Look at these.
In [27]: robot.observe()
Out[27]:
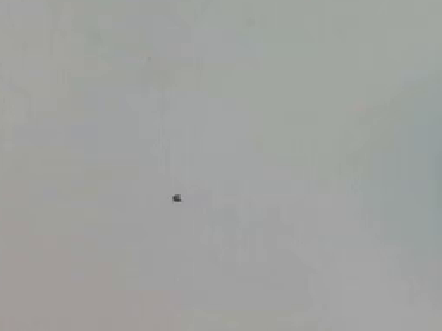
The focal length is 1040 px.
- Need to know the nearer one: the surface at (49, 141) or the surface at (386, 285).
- the surface at (386, 285)
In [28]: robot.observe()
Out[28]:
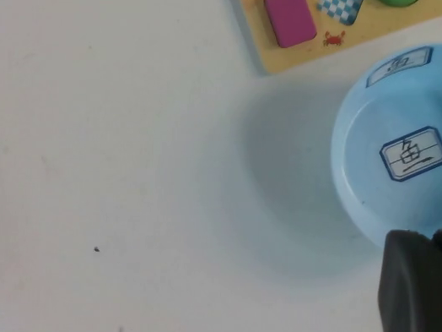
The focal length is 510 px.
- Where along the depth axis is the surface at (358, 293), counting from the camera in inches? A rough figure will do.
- 12 in
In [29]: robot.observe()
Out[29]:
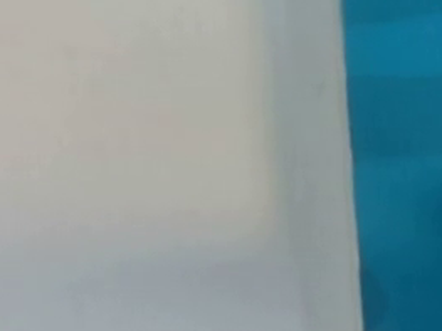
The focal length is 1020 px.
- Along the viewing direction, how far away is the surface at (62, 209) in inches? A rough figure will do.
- 5 in
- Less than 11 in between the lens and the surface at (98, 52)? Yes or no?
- yes
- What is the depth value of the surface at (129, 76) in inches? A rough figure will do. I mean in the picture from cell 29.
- 5 in
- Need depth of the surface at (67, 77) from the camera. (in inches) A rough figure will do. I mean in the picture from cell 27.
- 13 in
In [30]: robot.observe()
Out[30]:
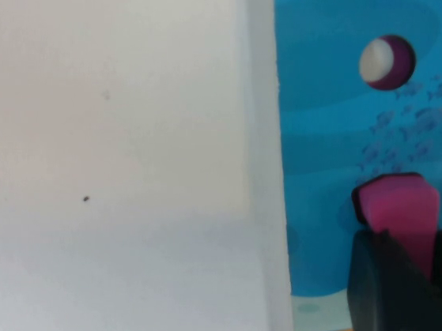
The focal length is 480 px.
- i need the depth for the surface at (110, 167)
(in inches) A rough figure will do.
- 5 in
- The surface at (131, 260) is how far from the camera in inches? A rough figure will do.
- 5 in
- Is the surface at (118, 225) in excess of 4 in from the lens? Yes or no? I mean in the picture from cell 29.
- yes
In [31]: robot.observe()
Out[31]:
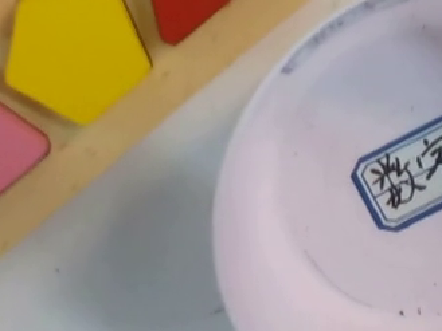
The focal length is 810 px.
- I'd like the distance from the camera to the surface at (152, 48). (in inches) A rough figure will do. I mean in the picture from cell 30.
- 5 in
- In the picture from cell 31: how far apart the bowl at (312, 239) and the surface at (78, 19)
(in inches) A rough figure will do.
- 3 in
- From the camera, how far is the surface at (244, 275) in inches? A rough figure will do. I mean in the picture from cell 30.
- 5 in
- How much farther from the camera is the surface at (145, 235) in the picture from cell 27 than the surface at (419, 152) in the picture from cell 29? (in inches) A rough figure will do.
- 6 in
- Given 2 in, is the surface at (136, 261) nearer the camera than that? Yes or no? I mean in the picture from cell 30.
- no
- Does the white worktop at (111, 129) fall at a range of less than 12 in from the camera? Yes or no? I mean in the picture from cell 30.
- yes
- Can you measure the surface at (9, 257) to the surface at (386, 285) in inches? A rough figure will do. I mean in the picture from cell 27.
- 4 in
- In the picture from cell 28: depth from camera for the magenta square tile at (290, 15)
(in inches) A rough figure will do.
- 12 in
